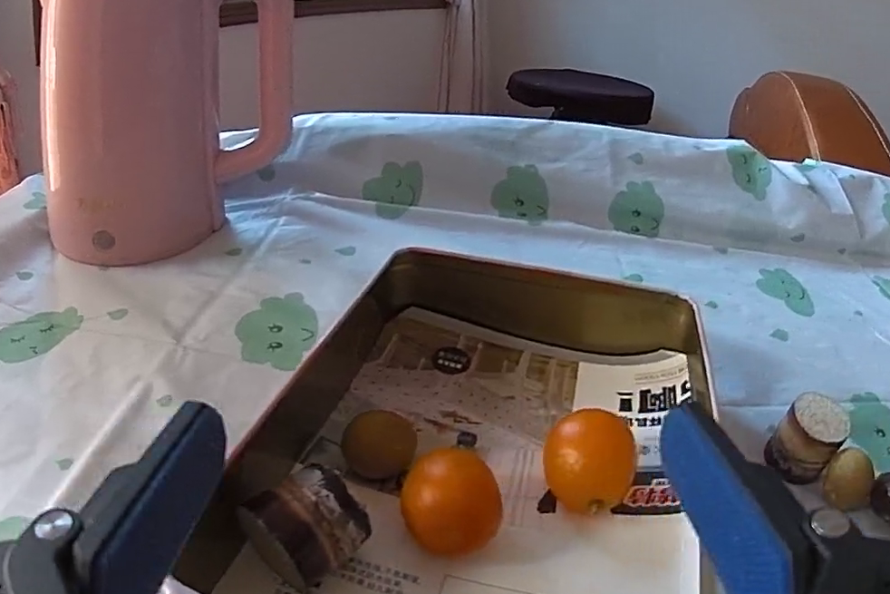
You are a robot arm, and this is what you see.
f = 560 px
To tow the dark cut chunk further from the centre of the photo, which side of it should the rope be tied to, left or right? Left
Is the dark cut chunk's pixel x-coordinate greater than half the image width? No
